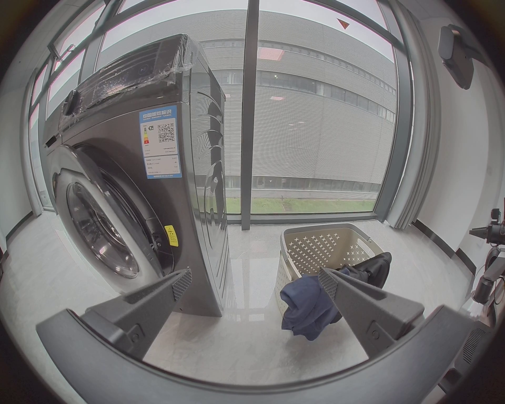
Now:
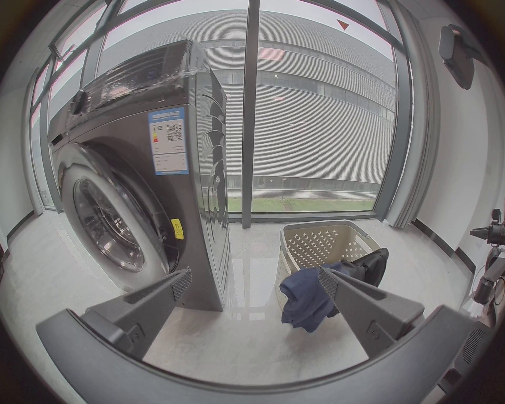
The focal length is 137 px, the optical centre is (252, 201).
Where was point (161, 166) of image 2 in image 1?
[153, 169]
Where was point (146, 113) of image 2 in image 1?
[137, 112]
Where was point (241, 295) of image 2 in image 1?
[240, 299]
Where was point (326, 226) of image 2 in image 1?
[327, 229]
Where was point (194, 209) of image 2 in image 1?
[188, 215]
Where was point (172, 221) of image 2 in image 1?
[165, 227]
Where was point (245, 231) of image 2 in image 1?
[244, 233]
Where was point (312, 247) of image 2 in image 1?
[313, 251]
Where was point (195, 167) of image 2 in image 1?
[189, 168]
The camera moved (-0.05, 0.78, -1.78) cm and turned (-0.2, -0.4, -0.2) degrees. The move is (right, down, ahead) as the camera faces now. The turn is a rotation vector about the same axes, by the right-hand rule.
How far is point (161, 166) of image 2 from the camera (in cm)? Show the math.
Same point in image 1: (153, 169)
Lens distortion: too large to triangulate
Estimated depth ≈ 20.8 cm
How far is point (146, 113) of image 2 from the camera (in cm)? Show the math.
Same point in image 1: (137, 112)
Lens distortion: too large to triangulate
Estimated depth ≈ 16.4 cm
